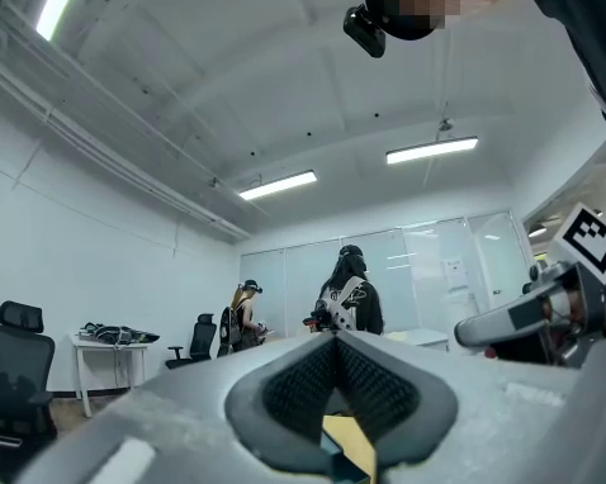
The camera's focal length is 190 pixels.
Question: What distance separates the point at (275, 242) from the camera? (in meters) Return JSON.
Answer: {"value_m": 3.496}

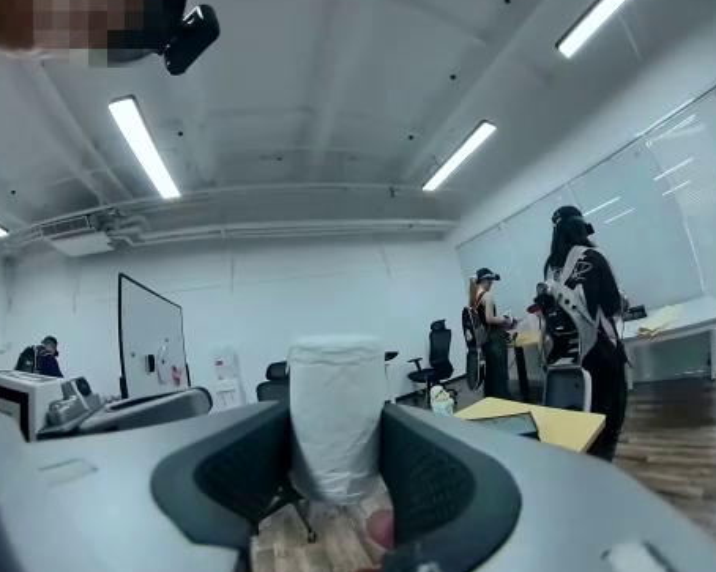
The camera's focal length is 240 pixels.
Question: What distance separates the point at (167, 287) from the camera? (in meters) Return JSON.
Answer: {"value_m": 2.577}

